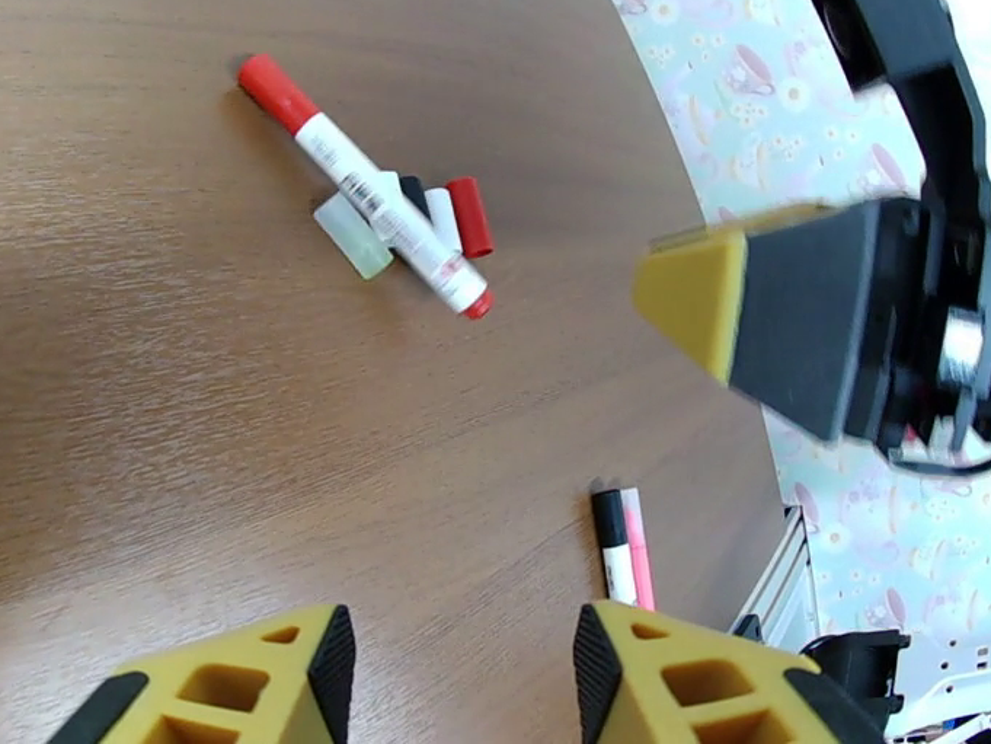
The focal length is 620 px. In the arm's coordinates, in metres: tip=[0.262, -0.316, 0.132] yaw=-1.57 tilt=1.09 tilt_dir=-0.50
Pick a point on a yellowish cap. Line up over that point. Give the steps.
Yellowish cap: at (352, 235)
Spot straight below the gripper: (216, 581)
Gap right in the picture ≈ 0.038 m
Gap up in the picture ≈ 0.139 m
Picture right, in the arm's axes = (cos(yaw), sin(yaw)) = (cos(-1.57), sin(-1.57)) = (0.001, -1.000)
Picture up, in the arm's axes = (-sin(yaw), cos(yaw)) = (1.000, 0.001)
Move = gap right * picture right + gap up * picture up = 0.038 * (0.001, -1.000) + 0.139 * (1.000, 0.001) = (0.139, -0.038) m
Goal = tip + move = (0.262, -0.316) + (0.139, -0.038) = (0.401, -0.354) m
Distance to move = sqrt(0.139^2 + (-0.038)^2) = 0.144 m
Lined up before the move (within 0.02 m)? 0.144 >= 0.02, so no
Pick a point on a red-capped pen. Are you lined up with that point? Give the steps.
Red-capped pen: at (363, 182)
Spot straight below the gripper: (216, 581)
Gap right in the picture ≈ 0.031 m
Gap up in the picture ≈ 0.153 m
Picture right, in the arm's axes = (cos(yaw), sin(yaw)) = (cos(-1.57), sin(-1.57)) = (0.001, -1.000)
Picture up, in the arm's axes = (-sin(yaw), cos(yaw)) = (1.000, 0.001)
Move = gap right * picture right + gap up * picture up = 0.031 * (0.001, -1.000) + 0.153 * (1.000, 0.001) = (0.153, -0.031) m
Goal = tip + move = (0.262, -0.316) + (0.153, -0.031) = (0.415, -0.347) m
Distance to move = sqrt(0.153^2 + (-0.031)^2) = 0.156 m
Lined up (within 0.02 m)? 0.156 >= 0.02, so no
